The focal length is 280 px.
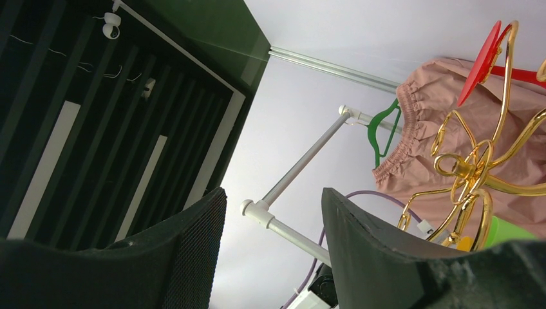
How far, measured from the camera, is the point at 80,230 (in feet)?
6.243

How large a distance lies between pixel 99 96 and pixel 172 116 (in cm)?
62.5

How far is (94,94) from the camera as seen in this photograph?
162.9 centimetres

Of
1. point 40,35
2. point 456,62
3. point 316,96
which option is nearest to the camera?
point 456,62

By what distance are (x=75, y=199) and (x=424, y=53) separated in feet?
6.768

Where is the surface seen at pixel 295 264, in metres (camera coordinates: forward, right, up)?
(0.980, 0.071, -0.378)

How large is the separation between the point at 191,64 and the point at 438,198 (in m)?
1.918

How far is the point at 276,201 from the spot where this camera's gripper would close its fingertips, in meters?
0.896

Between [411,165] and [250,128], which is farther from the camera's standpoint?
[250,128]

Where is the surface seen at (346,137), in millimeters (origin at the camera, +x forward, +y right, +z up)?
(959, 245, 70)

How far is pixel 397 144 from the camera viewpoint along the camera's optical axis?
0.766m

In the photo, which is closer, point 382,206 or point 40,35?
point 382,206

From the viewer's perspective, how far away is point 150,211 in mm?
2438

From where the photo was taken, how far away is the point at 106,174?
1909 mm

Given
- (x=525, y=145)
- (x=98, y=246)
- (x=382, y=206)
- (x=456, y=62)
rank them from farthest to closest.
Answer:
1. (x=98, y=246)
2. (x=382, y=206)
3. (x=525, y=145)
4. (x=456, y=62)

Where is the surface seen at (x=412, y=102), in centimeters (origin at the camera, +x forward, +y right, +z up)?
(68.0, 33.5, 13.7)

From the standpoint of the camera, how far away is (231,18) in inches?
65.78

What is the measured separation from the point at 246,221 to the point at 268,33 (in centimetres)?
68.5

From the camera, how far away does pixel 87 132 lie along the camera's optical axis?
5.563ft

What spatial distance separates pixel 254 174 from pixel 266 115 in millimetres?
234

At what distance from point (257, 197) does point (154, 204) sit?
1.724m

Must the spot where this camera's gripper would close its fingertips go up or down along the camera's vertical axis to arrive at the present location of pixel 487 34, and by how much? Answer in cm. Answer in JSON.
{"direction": "up", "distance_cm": 24.6}

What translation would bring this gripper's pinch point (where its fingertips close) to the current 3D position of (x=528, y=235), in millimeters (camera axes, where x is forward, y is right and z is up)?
(341, 451, -121)

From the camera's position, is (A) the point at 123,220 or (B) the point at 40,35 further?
(A) the point at 123,220

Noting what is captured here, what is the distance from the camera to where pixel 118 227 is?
218.0cm

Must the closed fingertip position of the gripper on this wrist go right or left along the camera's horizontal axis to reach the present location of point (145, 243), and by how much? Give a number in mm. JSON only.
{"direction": "left", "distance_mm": 34}

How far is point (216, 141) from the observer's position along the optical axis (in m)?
2.834
